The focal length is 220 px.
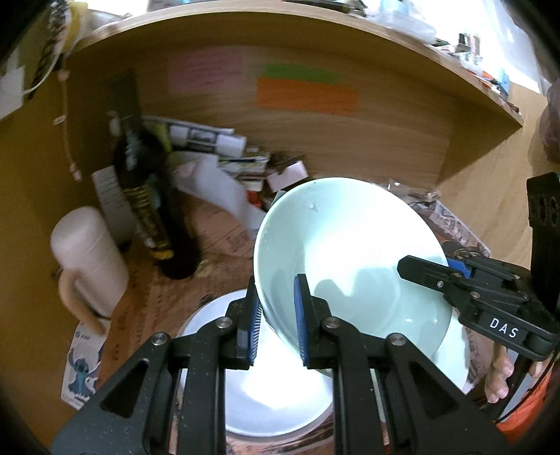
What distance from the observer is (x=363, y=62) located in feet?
1.025

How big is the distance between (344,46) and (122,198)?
44.6cm

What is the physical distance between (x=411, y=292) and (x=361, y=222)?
0.232 ft

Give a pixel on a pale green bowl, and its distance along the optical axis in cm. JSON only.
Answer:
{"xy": [350, 252], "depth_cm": 16.4}

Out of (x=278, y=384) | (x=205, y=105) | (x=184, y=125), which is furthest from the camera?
(x=205, y=105)

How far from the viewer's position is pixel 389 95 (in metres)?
0.356

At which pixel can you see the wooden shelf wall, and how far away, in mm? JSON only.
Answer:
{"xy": [385, 140], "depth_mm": 425}

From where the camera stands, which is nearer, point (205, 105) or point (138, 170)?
point (138, 170)

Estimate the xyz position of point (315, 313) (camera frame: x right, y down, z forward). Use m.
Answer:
(0.015, 0.036, 0.084)

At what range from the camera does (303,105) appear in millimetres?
371

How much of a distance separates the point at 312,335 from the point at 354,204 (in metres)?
0.122

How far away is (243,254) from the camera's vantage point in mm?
315

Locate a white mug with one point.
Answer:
(88,256)

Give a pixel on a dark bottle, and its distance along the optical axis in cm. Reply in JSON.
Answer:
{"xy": [147, 196], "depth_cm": 20.4}

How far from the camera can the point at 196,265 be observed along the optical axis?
29.9cm

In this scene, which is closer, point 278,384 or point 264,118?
point 278,384

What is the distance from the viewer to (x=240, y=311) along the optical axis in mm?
85

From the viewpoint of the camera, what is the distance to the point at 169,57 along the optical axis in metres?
0.272

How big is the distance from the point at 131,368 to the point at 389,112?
21.02 inches

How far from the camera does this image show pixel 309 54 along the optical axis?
30.5 centimetres

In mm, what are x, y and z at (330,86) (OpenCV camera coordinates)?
(100, -271, 349)
